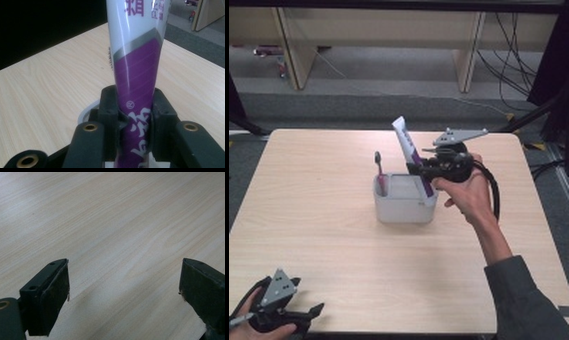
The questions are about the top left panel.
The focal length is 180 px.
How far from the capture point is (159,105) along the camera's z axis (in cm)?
8.0

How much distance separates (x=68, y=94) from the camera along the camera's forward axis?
1.270 ft

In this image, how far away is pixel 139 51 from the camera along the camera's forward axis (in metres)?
0.074

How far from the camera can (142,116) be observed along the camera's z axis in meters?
0.077

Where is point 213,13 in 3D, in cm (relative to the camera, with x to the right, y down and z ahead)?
(92.1, -64.1, 159.7)

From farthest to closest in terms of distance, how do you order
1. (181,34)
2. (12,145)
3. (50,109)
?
1. (181,34)
2. (50,109)
3. (12,145)

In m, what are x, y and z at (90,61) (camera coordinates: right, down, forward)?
(-0.057, -0.059, 0.461)

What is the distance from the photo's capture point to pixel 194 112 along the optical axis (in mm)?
328

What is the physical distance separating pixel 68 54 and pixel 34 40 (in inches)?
4.86

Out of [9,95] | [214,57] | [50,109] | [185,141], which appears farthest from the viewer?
[214,57]

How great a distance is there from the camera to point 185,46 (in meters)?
1.479

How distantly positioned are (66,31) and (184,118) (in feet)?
1.457

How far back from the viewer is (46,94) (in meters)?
0.393

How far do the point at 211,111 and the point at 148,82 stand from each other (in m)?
0.305

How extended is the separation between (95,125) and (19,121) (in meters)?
0.337

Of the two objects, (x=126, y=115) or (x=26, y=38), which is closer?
(x=126, y=115)

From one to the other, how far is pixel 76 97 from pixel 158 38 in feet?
1.061

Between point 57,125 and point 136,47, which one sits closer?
point 136,47

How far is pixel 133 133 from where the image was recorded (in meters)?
0.077

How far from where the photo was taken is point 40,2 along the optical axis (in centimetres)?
48.7

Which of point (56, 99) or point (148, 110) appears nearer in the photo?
point (148, 110)

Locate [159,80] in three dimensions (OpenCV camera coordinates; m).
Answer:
(0.106, -0.007, 0.391)

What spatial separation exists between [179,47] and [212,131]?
0.248m
